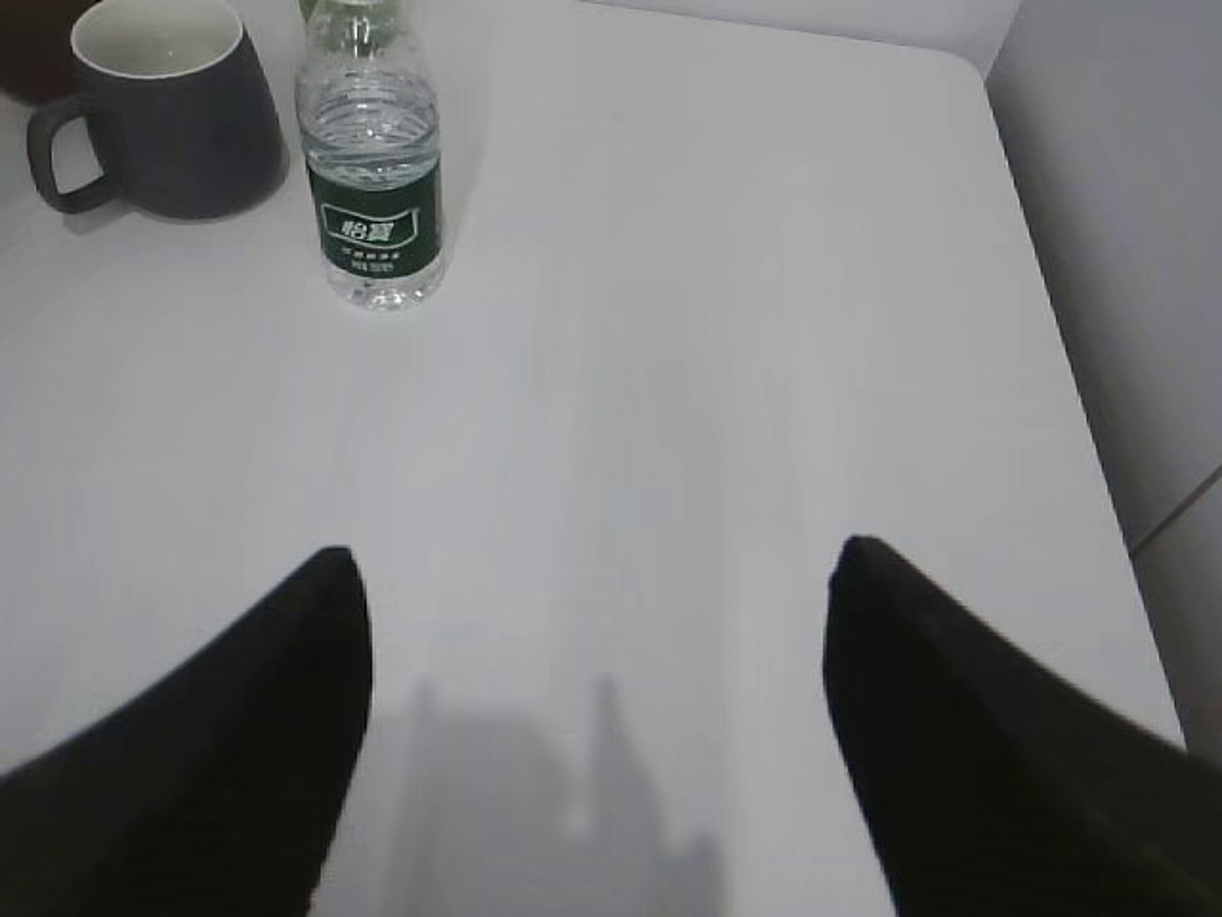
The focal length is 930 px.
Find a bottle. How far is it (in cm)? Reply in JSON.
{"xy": [367, 100], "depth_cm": 35.4}
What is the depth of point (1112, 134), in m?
0.496
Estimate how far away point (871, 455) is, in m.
0.405
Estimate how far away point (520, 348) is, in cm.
42.9
